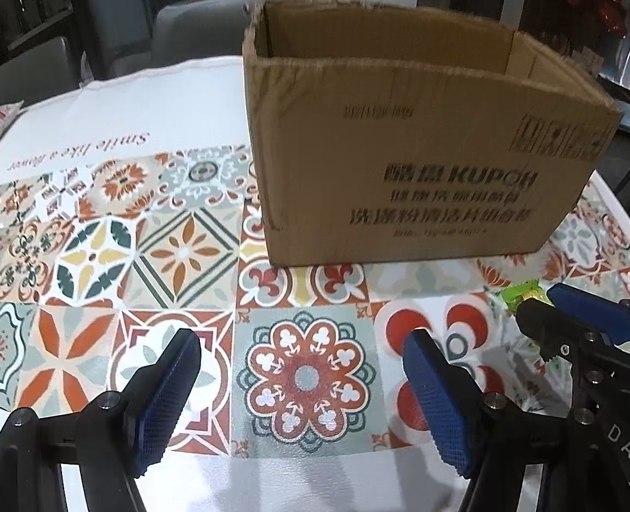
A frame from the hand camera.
Determine whether the point at (547, 126) is positioned farther from the camera than the point at (534, 453). (Y/N)

Y

Determine whether the point at (144, 436) is positioned farther from the camera than the point at (523, 346). (Y/N)

N

Determine whether the point at (366, 105) is positioned farther from the camera than the point at (40, 318). (Y/N)

N

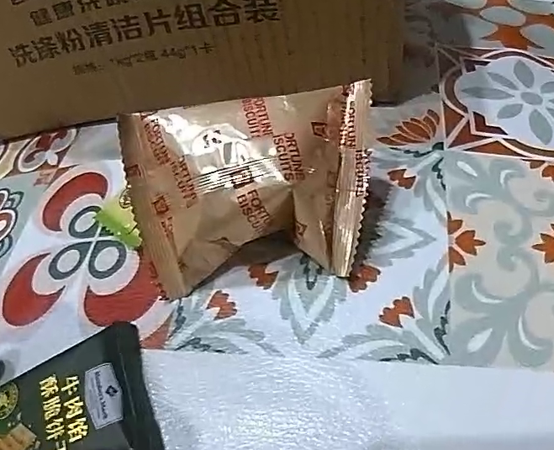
Determine whether the point at (331, 337) is positioned farther from the camera than the point at (222, 269). (Y/N)

N

Determine whether the point at (400, 277) is positioned farther from the camera than the point at (24, 288). (Y/N)

N

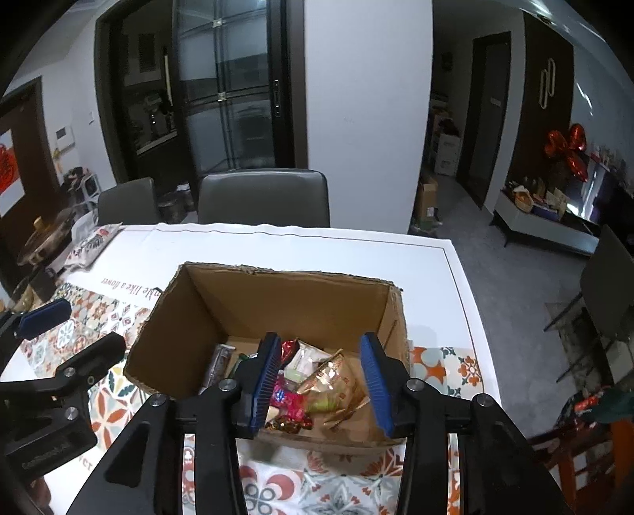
Determine whether the point at (249, 275) is positioned farther from the camera than the point at (303, 81). (Y/N)

N

Determine whether the point at (193, 187) is positioned farther from the camera than the point at (213, 288). (Y/N)

Y

